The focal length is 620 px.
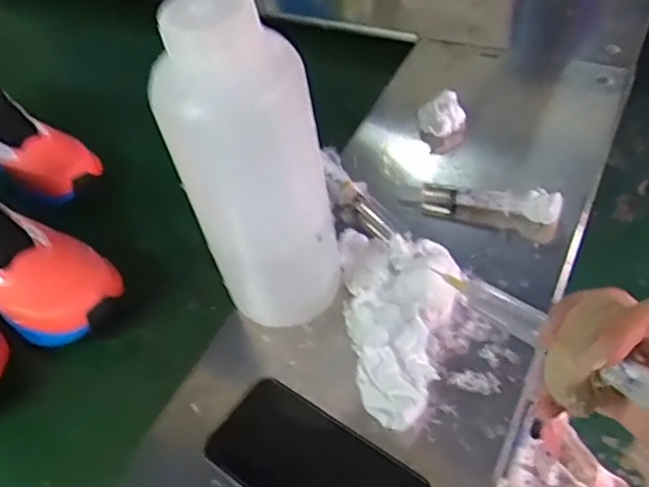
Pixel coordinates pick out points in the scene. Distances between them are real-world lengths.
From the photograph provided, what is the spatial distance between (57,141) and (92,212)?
10.1 cm

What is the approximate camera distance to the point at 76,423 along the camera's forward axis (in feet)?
1.635

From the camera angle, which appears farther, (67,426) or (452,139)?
(452,139)

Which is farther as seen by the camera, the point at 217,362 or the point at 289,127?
the point at 217,362

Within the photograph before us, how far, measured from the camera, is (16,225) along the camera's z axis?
0.554 meters

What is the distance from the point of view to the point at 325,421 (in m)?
0.422

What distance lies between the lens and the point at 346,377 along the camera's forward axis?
44.9cm

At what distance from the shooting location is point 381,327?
1.418 ft

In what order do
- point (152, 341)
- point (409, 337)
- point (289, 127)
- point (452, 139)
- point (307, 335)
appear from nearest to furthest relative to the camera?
1. point (289, 127)
2. point (409, 337)
3. point (307, 335)
4. point (152, 341)
5. point (452, 139)

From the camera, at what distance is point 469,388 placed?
1.454 feet

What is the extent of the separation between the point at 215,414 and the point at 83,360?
157 millimetres

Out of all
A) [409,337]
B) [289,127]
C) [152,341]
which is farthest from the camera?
[152,341]

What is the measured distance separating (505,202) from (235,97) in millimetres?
283

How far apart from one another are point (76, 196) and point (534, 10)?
65.4 cm

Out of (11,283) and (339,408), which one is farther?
(11,283)

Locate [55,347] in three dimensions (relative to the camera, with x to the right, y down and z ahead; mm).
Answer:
(-237, 92, 539)

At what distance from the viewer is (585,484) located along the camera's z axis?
2.945 feet

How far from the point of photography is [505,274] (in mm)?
504

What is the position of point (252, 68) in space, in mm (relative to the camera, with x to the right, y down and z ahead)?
(-39, -95, 339)

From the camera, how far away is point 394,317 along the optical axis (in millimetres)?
423

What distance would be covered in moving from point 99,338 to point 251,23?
1.105 ft

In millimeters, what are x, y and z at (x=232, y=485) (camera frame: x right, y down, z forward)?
(-61, 162, 408)

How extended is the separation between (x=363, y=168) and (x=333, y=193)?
0.048 metres
